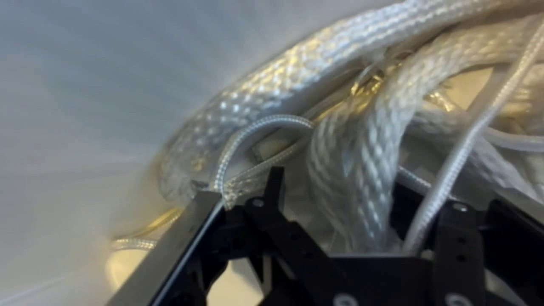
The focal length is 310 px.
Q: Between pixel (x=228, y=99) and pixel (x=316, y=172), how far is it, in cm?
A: approx. 5.2 centimeters
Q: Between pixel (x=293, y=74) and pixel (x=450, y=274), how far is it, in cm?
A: approx. 8.7 centimeters
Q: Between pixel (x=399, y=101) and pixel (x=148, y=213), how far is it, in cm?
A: approx. 14.2 centimeters
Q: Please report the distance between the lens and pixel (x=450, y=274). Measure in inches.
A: approx. 3.1 inches
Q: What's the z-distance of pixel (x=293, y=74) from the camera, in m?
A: approx. 0.127 meters
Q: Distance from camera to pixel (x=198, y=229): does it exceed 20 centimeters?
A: nope
